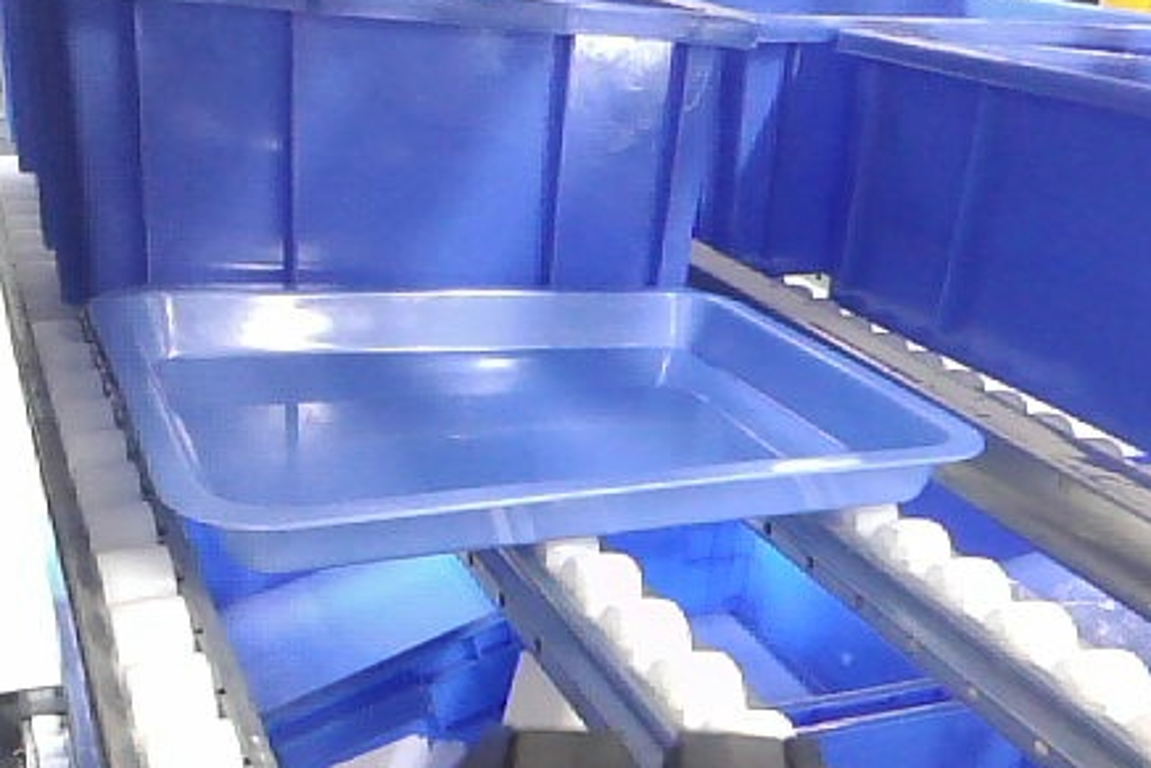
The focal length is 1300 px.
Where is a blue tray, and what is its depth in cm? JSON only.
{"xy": [336, 428], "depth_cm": 60.0}
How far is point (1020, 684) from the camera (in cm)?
50.3
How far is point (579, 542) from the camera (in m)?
0.534
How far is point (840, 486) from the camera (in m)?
0.571
